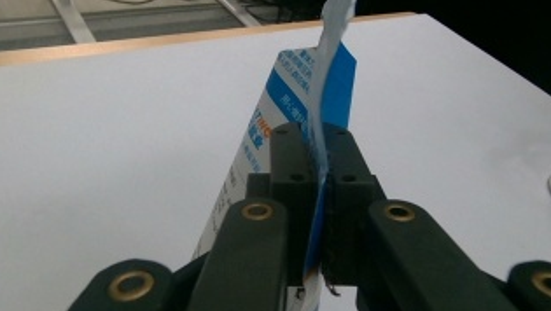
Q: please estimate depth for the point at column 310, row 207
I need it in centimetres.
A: Roughly 8.5 cm.
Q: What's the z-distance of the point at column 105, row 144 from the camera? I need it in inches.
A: Around 11.0 in.
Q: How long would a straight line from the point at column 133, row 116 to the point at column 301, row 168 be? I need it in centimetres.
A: About 25.0 cm.
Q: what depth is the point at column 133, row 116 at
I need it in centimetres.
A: Around 30.6 cm.
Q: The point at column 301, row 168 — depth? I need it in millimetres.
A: Around 90 mm.
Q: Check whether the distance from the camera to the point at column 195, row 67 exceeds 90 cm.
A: no
